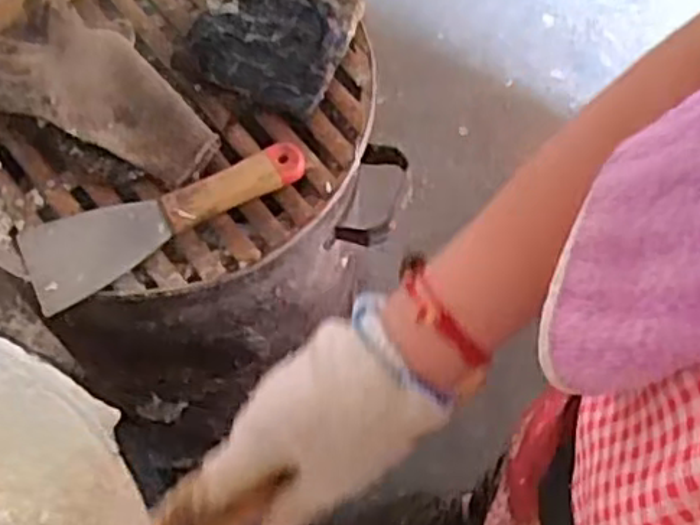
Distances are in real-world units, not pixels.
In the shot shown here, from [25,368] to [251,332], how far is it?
1.070 ft

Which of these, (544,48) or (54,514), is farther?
(544,48)

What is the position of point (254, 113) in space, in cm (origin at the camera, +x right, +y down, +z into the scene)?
(-8.0, -12.5, 72.0)

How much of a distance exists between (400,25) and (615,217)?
1.533 metres

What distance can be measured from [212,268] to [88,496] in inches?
8.70

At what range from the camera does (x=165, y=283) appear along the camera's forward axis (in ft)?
2.147

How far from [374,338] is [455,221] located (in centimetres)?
122.4

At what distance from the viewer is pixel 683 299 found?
0.240 metres

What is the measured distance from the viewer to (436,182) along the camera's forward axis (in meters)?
1.643

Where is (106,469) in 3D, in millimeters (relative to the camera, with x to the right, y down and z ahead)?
(-139, 118, 496)

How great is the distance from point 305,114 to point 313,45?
2.37 inches

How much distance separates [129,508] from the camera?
1.598 ft

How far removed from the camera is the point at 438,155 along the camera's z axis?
1677mm

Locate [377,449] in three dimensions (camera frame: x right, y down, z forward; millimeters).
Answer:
(14, 92, 425)

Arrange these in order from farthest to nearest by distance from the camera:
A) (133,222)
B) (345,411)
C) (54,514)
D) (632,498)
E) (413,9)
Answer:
(413,9) > (133,222) > (54,514) > (345,411) > (632,498)

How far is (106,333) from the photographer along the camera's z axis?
0.774 meters

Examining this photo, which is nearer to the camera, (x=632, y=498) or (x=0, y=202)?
(x=632, y=498)

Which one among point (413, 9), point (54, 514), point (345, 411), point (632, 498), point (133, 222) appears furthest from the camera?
point (413, 9)

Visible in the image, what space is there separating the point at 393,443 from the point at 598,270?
17.5 centimetres

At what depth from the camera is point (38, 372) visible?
0.520 m

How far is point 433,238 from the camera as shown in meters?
1.610

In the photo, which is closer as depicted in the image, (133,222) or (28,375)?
(28,375)

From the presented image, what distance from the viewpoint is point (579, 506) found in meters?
0.337
